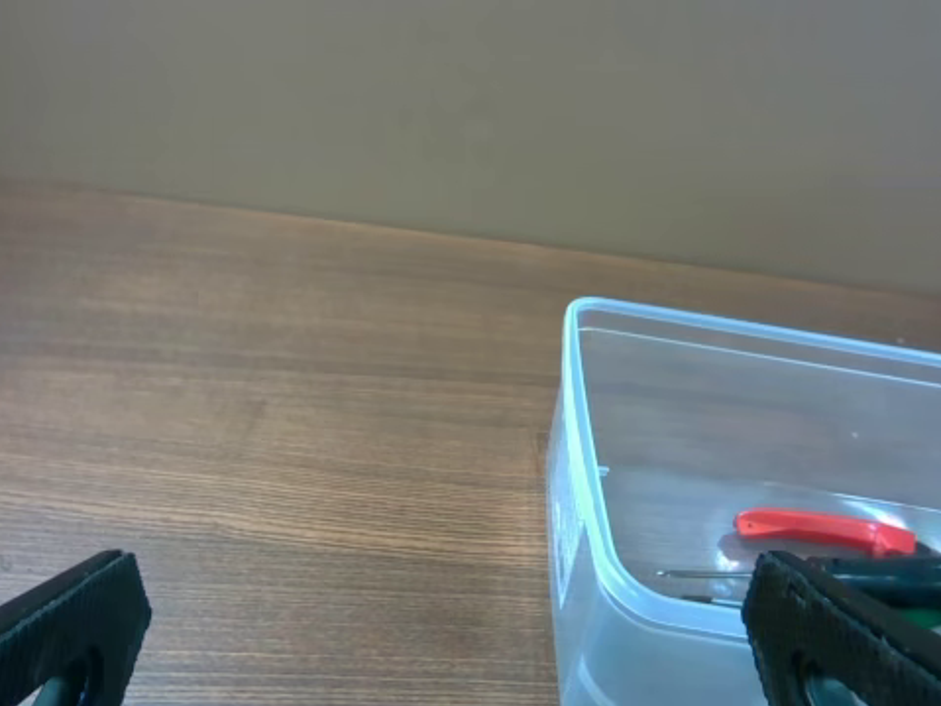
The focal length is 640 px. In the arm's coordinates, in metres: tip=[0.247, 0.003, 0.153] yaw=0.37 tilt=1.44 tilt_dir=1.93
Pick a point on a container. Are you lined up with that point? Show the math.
Container: at (727, 415)
Where the gripper would land if it went straight down: below the picture
Gap right in the picture ≈ 0.169 m
Gap up in the picture ≈ 0.211 m
Picture right, in the arm's axes = (cos(yaw), sin(yaw)) = (cos(0.37), sin(0.37)) = (0.932, 0.362)
Picture up, in the arm's axes = (-sin(yaw), cos(yaw)) = (-0.362, 0.932)
Move = gap right × picture right + gap up × picture up = 0.169 × (0.932, 0.362) + 0.211 × (-0.362, 0.932) = (0.081, 0.258) m
Target = tip + move = (0.247, 0.003) + (0.081, 0.258) = (0.328, 0.261) m
Length of the move = √(0.081² + 0.258²) = 0.270 m
Lined up (within 0.02 m)? 0.270 ≥ 0.02, so no
